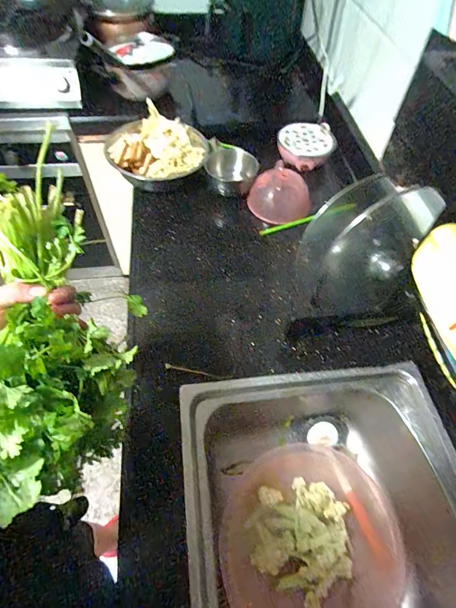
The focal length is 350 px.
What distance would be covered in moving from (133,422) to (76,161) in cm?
102.8

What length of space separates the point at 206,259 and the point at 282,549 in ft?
1.896

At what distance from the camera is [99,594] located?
19.04 inches

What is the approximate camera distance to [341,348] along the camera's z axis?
64.4 centimetres

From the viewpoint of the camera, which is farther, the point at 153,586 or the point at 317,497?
the point at 317,497

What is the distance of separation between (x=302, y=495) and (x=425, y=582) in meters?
0.243

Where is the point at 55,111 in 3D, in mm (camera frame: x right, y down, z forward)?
(-506, -566, 1038)

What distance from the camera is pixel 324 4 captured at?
97.2 cm

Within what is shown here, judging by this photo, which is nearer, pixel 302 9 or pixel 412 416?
pixel 412 416

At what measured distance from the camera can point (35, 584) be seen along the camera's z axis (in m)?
0.464

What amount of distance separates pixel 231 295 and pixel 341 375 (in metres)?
0.253

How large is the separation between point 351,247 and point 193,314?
0.313m

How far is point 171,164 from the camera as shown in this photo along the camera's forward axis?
859 millimetres

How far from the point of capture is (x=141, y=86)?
43.32 inches

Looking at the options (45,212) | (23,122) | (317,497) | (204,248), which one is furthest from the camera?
(23,122)

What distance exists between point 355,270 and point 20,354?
0.500 metres

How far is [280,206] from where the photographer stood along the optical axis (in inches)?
31.53

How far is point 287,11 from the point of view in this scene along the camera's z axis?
3.667 ft

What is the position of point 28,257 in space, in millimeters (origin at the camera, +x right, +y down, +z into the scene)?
(-209, -49, 368)

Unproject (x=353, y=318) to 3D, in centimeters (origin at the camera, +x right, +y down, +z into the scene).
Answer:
(22.5, 2.7, 63.2)

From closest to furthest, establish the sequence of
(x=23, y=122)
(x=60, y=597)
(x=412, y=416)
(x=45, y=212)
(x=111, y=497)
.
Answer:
(x=45, y=212)
(x=60, y=597)
(x=412, y=416)
(x=23, y=122)
(x=111, y=497)

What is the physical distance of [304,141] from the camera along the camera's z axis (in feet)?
3.081

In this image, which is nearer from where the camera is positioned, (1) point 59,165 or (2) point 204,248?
(2) point 204,248
